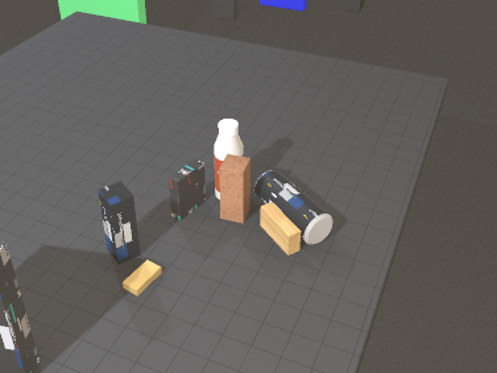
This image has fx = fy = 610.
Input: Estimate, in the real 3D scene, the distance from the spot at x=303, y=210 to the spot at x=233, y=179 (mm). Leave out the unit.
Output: 110
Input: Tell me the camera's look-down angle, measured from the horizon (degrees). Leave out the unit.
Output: 38
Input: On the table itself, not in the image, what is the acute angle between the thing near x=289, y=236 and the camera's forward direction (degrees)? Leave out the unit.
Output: 32
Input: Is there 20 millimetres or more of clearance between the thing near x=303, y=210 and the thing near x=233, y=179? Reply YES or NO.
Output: NO
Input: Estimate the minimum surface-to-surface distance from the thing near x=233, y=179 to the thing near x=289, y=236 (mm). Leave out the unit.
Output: 26
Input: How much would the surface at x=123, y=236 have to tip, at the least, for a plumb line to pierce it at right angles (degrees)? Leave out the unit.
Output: 90
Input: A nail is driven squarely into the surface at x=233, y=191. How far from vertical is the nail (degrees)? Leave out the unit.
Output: 90
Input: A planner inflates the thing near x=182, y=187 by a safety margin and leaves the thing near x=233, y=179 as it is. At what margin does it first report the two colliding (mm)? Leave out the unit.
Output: 36
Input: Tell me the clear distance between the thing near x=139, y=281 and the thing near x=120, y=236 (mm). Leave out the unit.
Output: 24
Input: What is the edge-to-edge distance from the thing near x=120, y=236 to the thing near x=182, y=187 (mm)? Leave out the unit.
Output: 80
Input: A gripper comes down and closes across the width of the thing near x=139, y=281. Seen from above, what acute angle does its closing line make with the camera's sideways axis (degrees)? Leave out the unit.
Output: 32
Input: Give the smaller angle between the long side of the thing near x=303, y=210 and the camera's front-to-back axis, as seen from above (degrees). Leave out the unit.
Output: 35
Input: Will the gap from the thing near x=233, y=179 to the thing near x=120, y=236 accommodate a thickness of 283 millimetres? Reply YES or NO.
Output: NO
